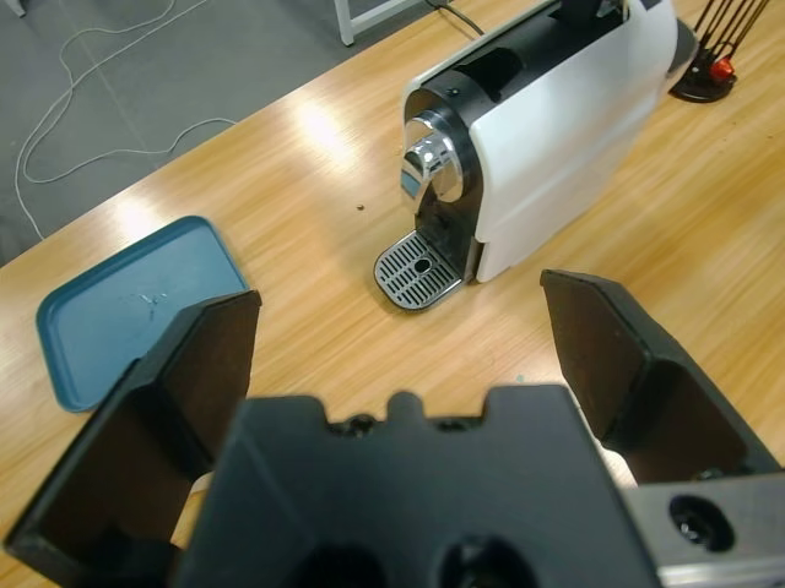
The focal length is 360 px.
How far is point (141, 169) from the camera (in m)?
1.564
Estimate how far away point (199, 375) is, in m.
0.087
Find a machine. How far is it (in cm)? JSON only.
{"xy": [553, 134], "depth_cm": 25.0}
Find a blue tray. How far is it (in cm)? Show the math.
Position in the image: (129, 306)
Edges: (48, 369), (219, 236)
Size in the image = sqrt((219 - 48)^2 + (369 - 236)^2) = 217 px
True size: about 24.5 cm
Distance from the camera = focal length * true size / size in the image = 360 * 24.5 / 217 = 40.6 cm
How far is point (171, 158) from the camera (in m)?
1.570
